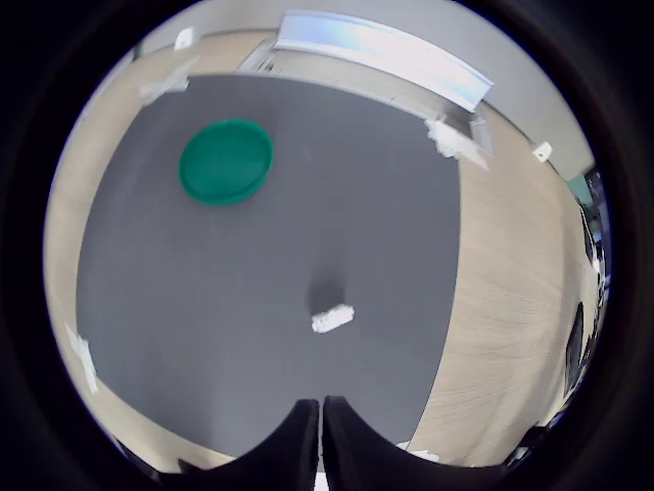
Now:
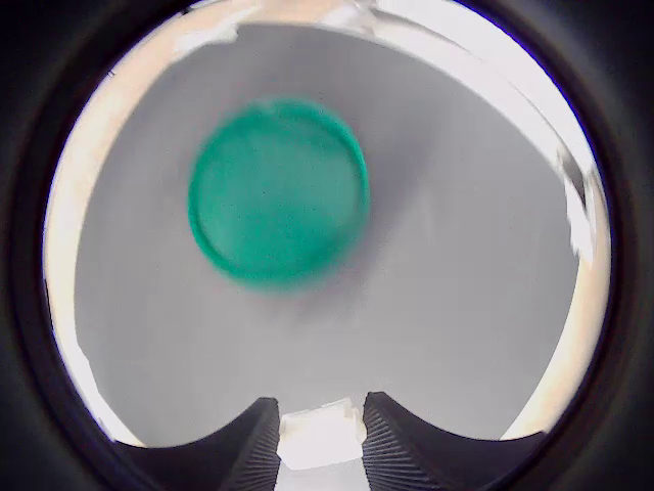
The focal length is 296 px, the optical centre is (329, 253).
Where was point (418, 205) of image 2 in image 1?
[298, 148]
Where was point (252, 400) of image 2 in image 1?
[223, 284]
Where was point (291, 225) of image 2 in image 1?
[233, 170]
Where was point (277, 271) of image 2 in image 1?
[229, 193]
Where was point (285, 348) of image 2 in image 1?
[238, 236]
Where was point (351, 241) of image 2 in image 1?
[264, 171]
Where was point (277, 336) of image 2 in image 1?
[233, 230]
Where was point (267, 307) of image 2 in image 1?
[225, 215]
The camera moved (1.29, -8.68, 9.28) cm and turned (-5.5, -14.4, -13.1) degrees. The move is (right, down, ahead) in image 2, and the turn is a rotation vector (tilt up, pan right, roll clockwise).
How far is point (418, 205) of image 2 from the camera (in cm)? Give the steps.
Match in image 1: (298, 148)
Lens distortion: too large to triangulate
Estimated depth ≈ 12.9 cm
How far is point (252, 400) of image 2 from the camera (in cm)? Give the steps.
Match in image 1: (223, 284)
Lens distortion: too large to triangulate
Estimated depth ≈ 12.6 cm
